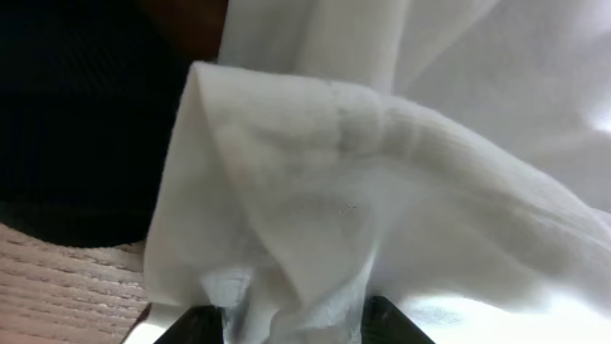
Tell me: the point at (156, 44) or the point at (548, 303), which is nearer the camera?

The point at (156, 44)

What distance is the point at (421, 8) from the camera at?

~7.1 cm

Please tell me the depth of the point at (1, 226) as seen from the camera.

~8.2 cm

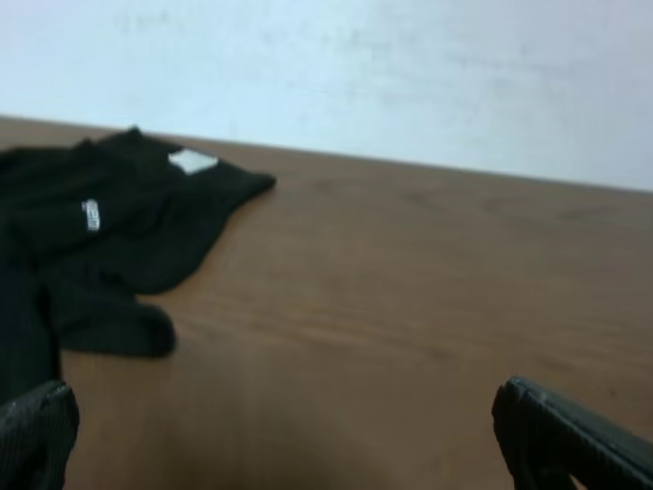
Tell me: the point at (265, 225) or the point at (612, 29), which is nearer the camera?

The point at (265, 225)

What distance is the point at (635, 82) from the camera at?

~57.9 cm

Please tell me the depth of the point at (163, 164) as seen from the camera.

~47.2 cm

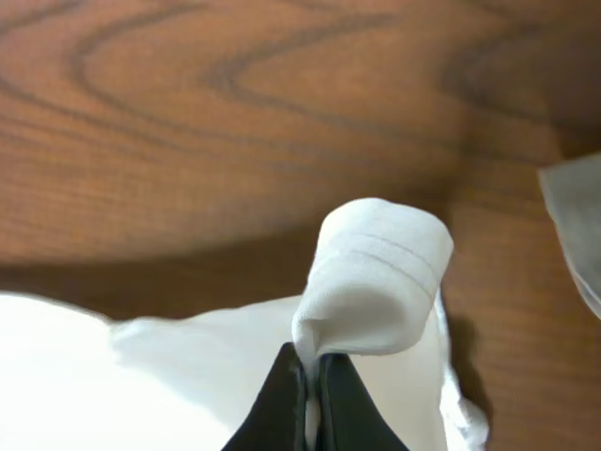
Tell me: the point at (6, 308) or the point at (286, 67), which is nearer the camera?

The point at (286, 67)

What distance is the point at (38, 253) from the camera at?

~29.2 cm

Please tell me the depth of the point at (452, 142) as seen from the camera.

~21.4 cm

